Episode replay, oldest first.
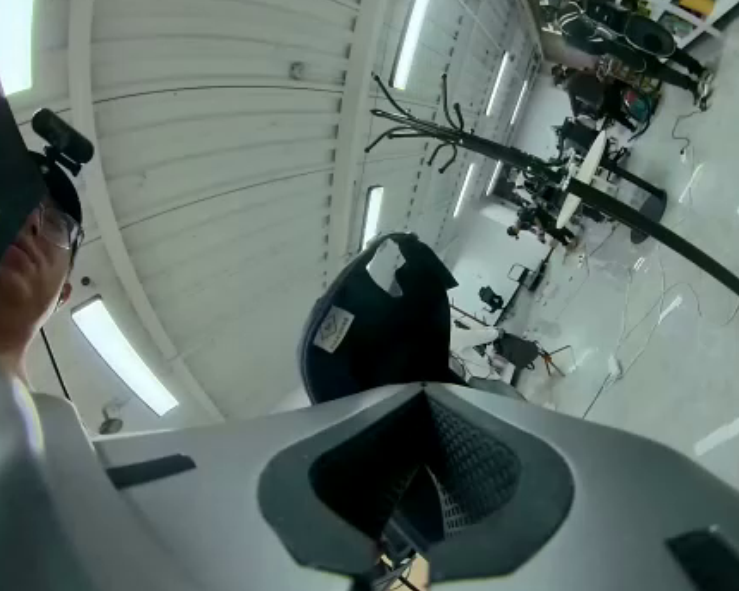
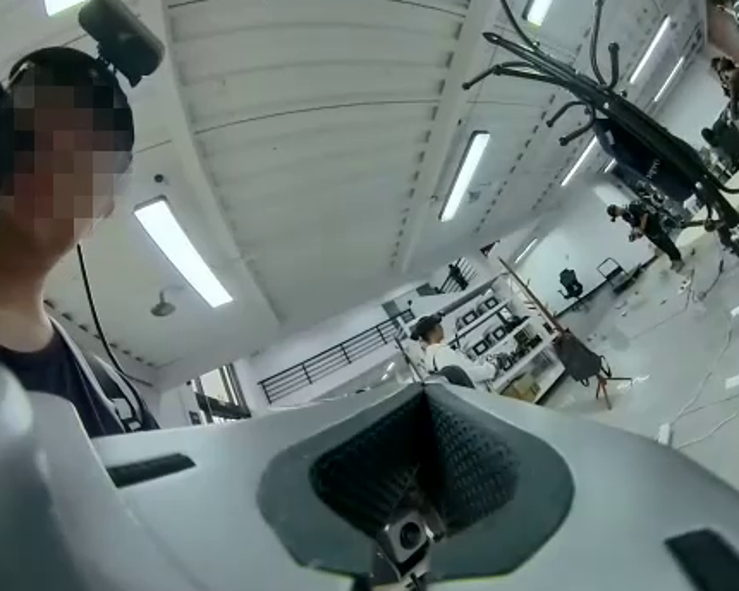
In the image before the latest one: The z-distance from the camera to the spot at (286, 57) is 138 cm.
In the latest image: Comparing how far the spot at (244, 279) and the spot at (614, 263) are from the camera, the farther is the spot at (614, 263).
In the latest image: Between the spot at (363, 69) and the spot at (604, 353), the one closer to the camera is the spot at (363, 69).
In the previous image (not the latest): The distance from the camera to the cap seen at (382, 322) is 22 cm.
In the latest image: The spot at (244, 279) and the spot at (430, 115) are 222 cm apart.
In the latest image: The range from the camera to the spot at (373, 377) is 702 cm.
